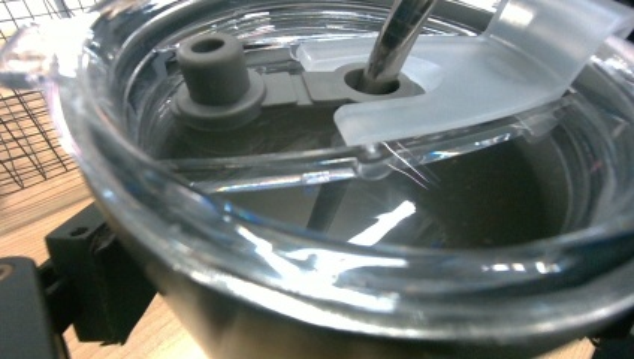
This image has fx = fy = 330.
Operator: Give me the range from the camera to the surface at (26, 150). Reply in plain English.
Robot: Relative to the camera, the surface at (26, 150) sits at a depth of 24.9 cm.
Operator: Measure how far the surface at (26, 150) and the surface at (8, 183) are from each other. Reply in plain English.
Robot: The distance of the surface at (26, 150) from the surface at (8, 183) is about 3.7 cm.
Operator: If I'm looking through this camera, how far away is the surface at (8, 183)? Reply in plain English.
Robot: The depth of the surface at (8, 183) is 22.4 cm.
Operator: the camera and the surface at (35, 234) less than 50 cm apart?
Robot: Yes
Operator: Is the surface at (63, 213) more than 40 cm from where the picture was taken?
Robot: No
Operator: what depth is the surface at (72, 189) at
Reply in plain English.
Robot: The distance between the lens and the surface at (72, 189) is 22.7 cm.
Operator: Estimate the camera's range to the surface at (66, 165). Reply in plain English.
Robot: The surface at (66, 165) is at a depth of 24.2 cm.
